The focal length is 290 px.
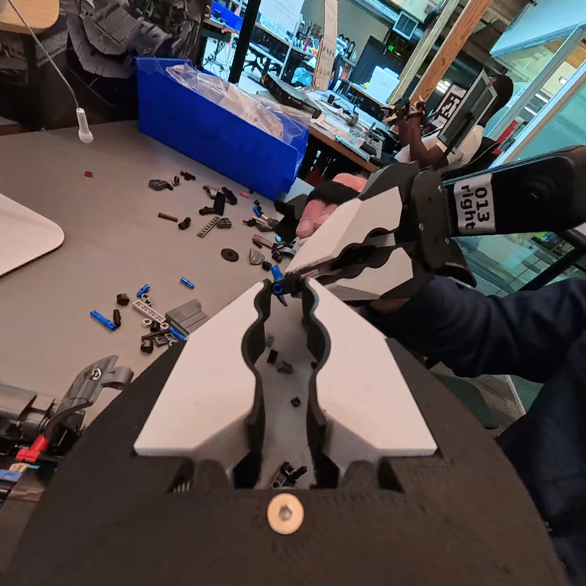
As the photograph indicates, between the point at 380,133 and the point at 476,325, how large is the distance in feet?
9.081

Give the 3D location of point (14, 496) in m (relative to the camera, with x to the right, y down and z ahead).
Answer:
(-0.121, 0.089, 0.118)

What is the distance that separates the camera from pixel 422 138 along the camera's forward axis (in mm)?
1935

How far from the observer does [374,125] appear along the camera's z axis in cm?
266.5

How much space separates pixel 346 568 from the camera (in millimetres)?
41

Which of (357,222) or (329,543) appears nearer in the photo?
(329,543)

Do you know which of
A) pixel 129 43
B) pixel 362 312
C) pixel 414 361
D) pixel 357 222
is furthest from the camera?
pixel 129 43

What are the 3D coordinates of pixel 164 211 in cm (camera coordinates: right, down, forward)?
(-17.2, -10.7, 39.4)

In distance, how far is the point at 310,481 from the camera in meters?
0.223

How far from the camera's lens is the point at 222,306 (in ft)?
1.041

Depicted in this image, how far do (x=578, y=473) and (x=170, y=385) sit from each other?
38.6 cm

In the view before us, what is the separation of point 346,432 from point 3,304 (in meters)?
0.280

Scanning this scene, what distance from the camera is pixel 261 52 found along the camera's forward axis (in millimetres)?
5080

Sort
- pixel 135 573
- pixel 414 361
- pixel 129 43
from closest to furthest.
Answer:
1. pixel 135 573
2. pixel 414 361
3. pixel 129 43

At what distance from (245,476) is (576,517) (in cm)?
30.0

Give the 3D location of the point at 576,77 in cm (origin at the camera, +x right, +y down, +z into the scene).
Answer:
(278.3, -210.1, 306.6)

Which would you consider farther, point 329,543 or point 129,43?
point 129,43

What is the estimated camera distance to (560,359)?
0.356 meters

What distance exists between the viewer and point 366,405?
7.1 centimetres

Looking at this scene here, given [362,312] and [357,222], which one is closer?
[357,222]

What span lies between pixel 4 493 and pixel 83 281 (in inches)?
7.19

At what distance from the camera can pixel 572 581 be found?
23.6cm

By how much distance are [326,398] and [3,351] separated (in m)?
0.242
